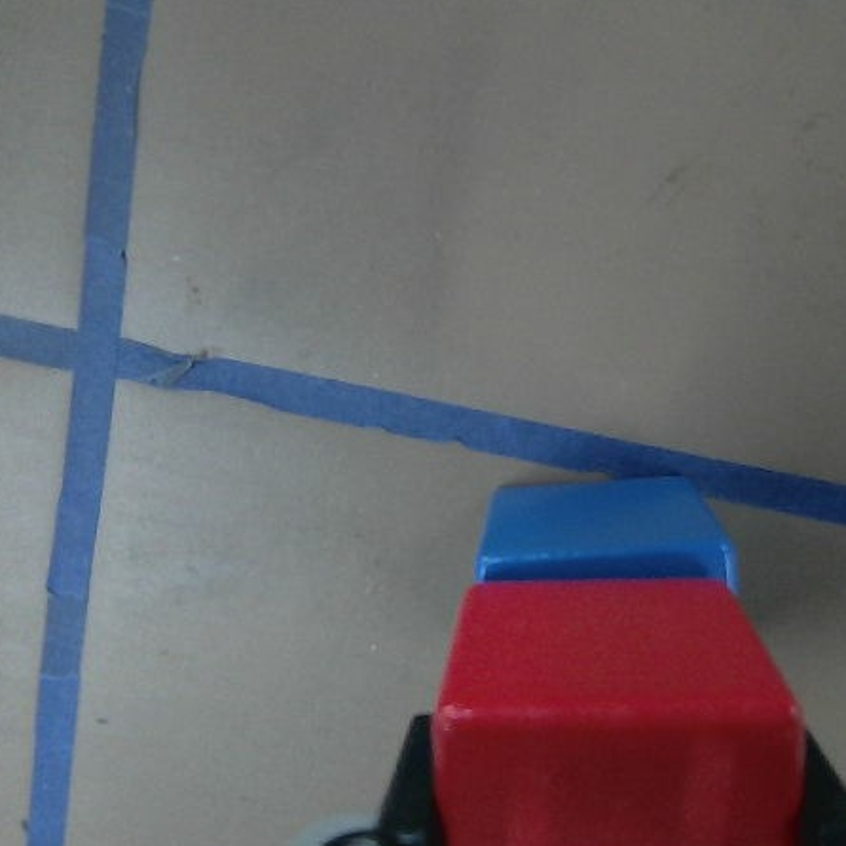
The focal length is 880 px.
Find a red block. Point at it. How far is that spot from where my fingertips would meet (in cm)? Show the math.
Where the fingertips would meet: at (602, 762), depth ≈ 16.0 cm
Red block: at (619, 725), depth ≈ 12.0 cm
Ahead = object depth − fingertip depth = 12.0 − 16.0 = -4.0 cm
Right of the fingertips ≈ -0.1 cm
Down from the fingertips ≈ -2.0 cm
Distance = √(ahead² + right² + down²) = √((-4.0)² + (-0.1)² + (-2.0)²) = 4.5 cm
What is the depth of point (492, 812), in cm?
12.2
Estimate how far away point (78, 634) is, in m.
0.223
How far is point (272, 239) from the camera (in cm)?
20.2
